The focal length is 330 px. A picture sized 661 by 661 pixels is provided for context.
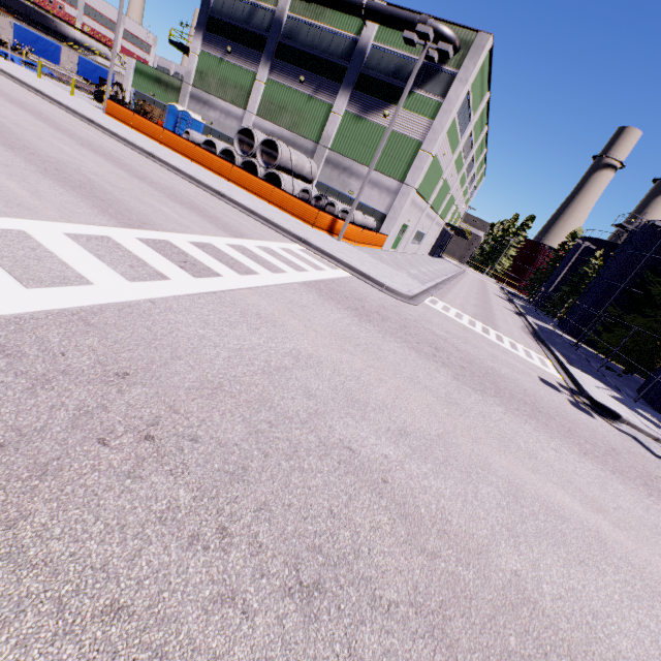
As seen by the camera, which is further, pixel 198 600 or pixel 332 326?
pixel 332 326

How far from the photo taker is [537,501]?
16.5 feet

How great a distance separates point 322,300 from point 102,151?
12.2 m

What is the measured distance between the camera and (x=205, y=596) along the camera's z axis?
2.26 m

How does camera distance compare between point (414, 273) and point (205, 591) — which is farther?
point (414, 273)

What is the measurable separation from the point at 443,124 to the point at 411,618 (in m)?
27.7

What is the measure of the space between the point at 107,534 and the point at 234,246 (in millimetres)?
8694

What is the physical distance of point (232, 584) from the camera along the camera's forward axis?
2396 millimetres

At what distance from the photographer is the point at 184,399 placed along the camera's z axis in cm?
375

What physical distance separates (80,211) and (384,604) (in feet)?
28.9

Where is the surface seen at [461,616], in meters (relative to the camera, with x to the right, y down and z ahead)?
(1.16, 2.53, 2.93)

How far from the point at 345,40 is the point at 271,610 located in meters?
33.3

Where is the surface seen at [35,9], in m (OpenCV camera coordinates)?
(-53.95, -58.67, 60.47)

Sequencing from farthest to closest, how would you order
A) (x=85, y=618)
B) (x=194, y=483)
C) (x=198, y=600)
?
(x=194, y=483)
(x=198, y=600)
(x=85, y=618)

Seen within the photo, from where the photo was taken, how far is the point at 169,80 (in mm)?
32281

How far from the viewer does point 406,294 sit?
1380cm

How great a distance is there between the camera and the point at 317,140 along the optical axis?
2747 cm

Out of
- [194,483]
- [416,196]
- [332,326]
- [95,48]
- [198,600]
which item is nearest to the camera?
[198,600]

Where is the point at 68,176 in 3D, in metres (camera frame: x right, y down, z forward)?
(-7.07, -4.17, 8.92)

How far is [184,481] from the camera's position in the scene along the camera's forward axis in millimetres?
2906

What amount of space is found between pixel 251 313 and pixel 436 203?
3495 cm

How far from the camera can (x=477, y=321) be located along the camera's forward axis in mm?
17203

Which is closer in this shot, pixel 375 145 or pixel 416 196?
pixel 375 145
